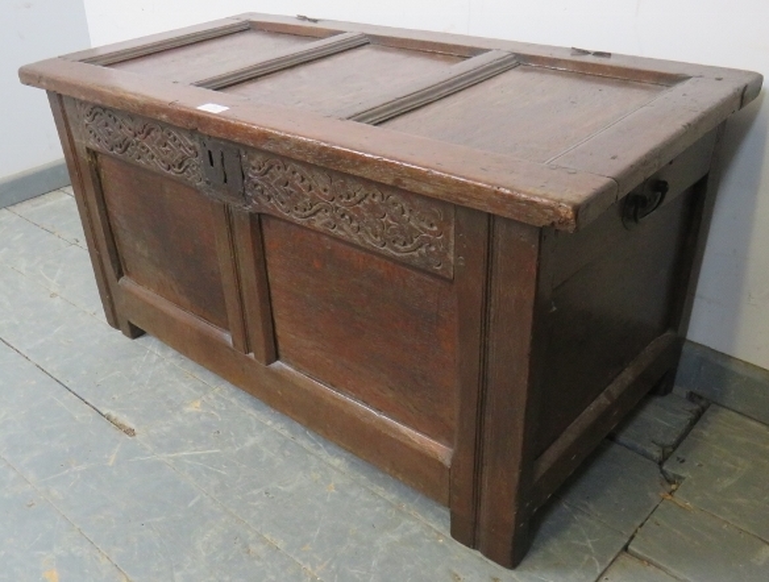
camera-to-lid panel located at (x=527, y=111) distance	1.81m
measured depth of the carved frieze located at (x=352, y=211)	1.73m
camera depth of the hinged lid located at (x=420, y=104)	1.84m
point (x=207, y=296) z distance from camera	2.15m
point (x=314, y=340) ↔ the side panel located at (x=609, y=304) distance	0.48m
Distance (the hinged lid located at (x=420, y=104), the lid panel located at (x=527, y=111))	0.17m
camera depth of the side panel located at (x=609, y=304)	1.84m
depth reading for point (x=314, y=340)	1.97m
